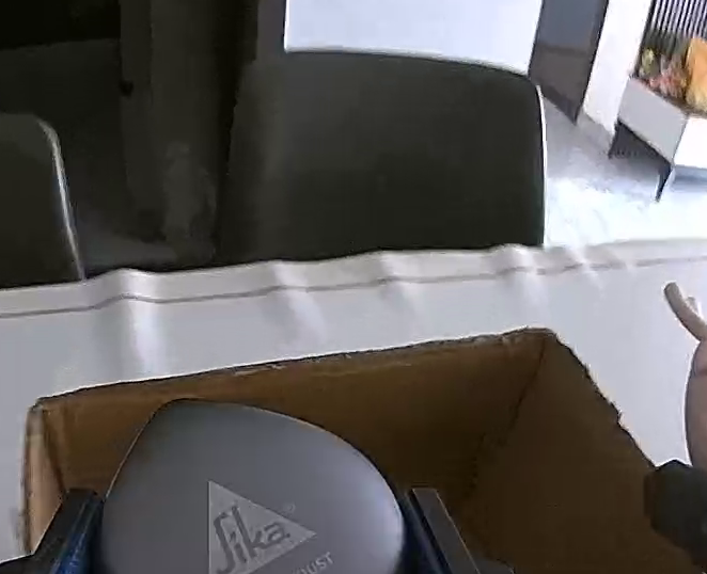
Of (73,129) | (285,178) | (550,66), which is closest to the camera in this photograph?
(285,178)

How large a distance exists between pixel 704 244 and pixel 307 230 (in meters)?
0.486

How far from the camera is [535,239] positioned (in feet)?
2.656

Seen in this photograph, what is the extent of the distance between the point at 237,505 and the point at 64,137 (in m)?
2.358

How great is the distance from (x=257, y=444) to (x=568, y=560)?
0.247m

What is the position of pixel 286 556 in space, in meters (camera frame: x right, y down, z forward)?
(-0.009, 0.040, 0.091)

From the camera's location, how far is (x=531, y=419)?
0.320m

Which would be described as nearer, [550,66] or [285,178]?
[285,178]

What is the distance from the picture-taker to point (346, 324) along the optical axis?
20.50 inches

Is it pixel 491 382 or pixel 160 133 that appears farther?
pixel 160 133

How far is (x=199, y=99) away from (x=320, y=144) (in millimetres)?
922

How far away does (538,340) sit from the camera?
0.981 feet

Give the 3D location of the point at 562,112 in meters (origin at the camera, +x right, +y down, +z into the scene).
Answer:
(1.065, -0.877, 3.116)

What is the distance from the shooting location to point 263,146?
702 millimetres

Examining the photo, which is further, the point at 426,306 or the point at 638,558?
the point at 426,306

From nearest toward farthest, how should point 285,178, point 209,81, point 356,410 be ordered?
1. point 356,410
2. point 285,178
3. point 209,81

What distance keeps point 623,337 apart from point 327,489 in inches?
20.61

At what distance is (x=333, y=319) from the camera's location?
523 millimetres

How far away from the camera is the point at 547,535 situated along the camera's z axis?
0.307 m

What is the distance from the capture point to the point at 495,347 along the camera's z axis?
0.291 m

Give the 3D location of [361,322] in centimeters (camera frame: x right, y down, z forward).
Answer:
(0.7, 2.8, 52.6)

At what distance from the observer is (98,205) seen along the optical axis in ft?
6.004

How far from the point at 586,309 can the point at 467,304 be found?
0.120 meters
